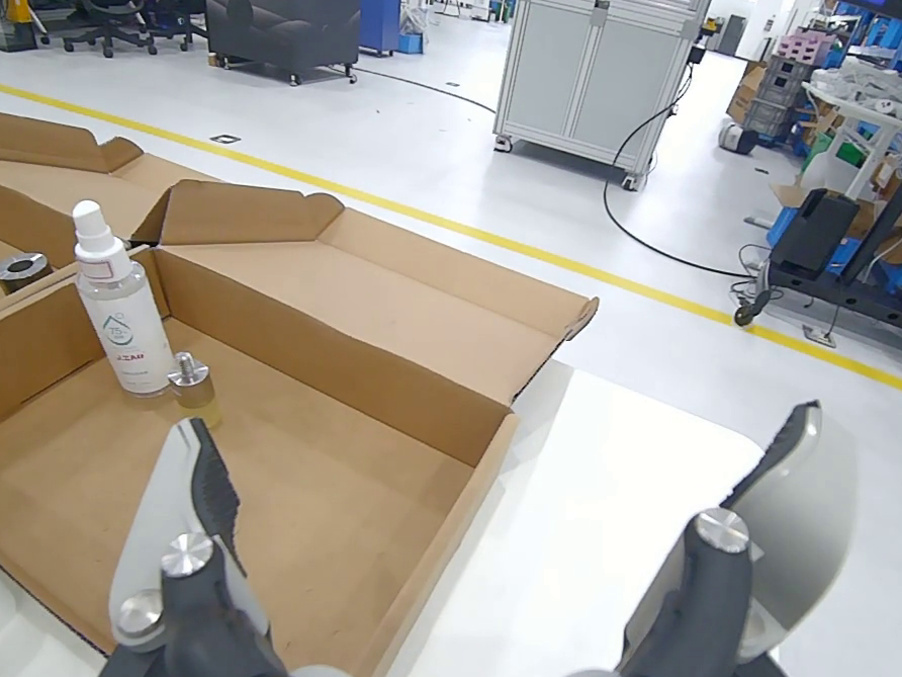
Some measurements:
The white spray bottle — depth? Answer: 0.300 meters
Edge to edge, how wide is the white spray bottle? Answer: 0.040 meters
